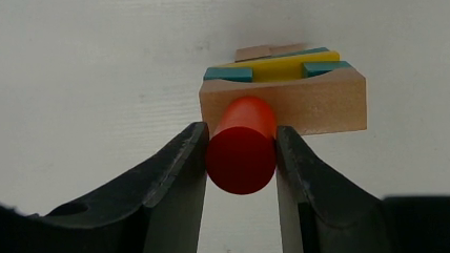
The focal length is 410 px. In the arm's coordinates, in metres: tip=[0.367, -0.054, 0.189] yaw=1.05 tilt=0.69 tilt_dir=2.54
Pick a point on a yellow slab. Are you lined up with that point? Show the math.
Yellow slab: at (274, 68)
Going straight down, the gripper lands at: (242, 133)
Offset right in the picture ≈ 0.020 m
Offset up in the picture ≈ 0.011 m
Picture right, in the arm's axes = (cos(yaw), sin(yaw)) = (cos(1.05), sin(1.05)) = (0.498, 0.867)
Picture up, in the arm's axes = (-sin(yaw), cos(yaw)) = (-0.867, 0.498)
Move = offset right × picture right + offset up × picture up = 0.020 × (0.498, 0.867) + 0.011 × (-0.867, 0.498) = (0.000, 0.023) m
Goal = tip + move = (0.367, -0.054) + (0.000, 0.023) = (0.367, -0.031) m
Distance to move = √(0.000² + 0.023²) = 0.023 m
Lined up (within 0.02 m)? 0.023 ≥ 0.02, so no
